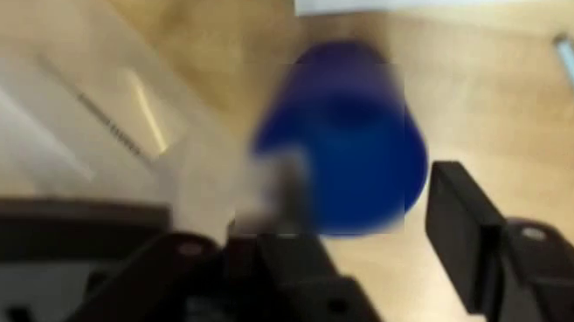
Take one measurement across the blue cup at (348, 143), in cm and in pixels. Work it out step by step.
Actual span ≈ 9.2 cm
Edges: (289, 71), (405, 212)
Span in the image = √((405 − 289)² + (212 − 71)²) = 183 px
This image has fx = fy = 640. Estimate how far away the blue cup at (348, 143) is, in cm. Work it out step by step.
Distance = focal length × actual span / span in the image = 640 × 9.2 / 183 = 32.2 cm
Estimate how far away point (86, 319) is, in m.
0.10
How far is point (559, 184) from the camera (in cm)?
37.4
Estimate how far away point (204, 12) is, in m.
0.37
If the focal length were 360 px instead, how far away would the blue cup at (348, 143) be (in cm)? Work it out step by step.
Distance = focal length × actual span / span in the image = 360 × 9.2 / 183 = 18.1 cm
